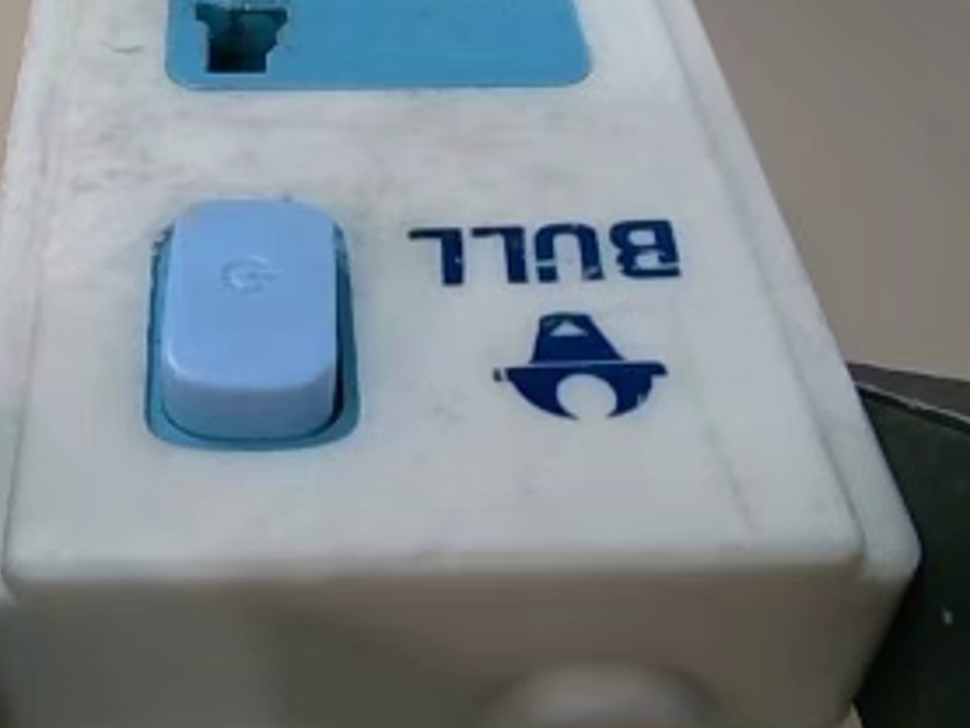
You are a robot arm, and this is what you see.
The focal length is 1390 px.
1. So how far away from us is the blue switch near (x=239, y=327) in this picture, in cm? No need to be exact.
8
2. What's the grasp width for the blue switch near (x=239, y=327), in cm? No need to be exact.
1
